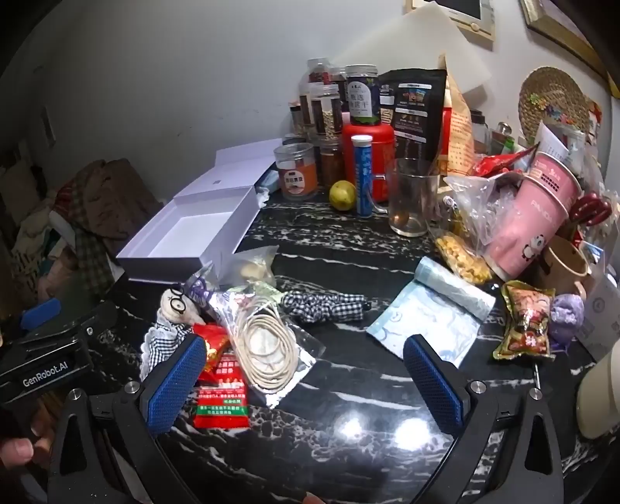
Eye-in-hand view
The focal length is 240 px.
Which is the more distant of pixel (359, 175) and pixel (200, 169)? pixel (200, 169)
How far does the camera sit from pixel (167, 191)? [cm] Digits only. 90.9
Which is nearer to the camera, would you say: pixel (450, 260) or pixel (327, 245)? pixel (450, 260)
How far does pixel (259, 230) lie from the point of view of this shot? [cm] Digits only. 43.7
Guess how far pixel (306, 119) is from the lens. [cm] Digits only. 46.9
